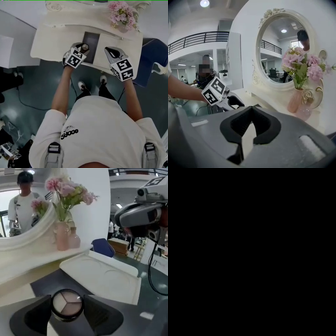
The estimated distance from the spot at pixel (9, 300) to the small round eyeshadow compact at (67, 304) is 0.25 meters.
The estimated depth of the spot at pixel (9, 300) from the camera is 0.11 meters.
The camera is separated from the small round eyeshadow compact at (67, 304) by 0.07 meters.
